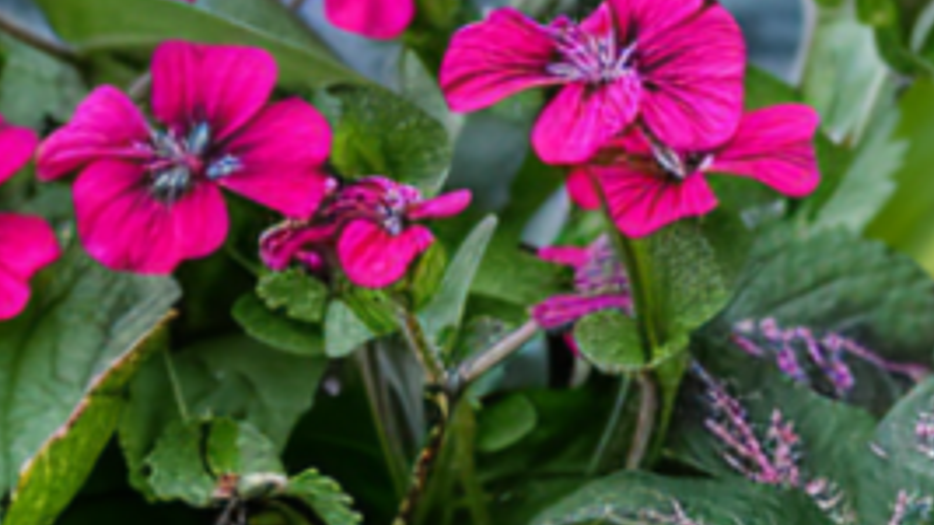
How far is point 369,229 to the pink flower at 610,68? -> 63 mm.
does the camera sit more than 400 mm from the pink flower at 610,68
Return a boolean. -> True
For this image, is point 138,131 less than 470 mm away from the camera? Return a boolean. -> False
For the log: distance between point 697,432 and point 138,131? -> 154 mm.
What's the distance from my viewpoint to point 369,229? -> 961 mm.
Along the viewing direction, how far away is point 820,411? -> 1022 mm.
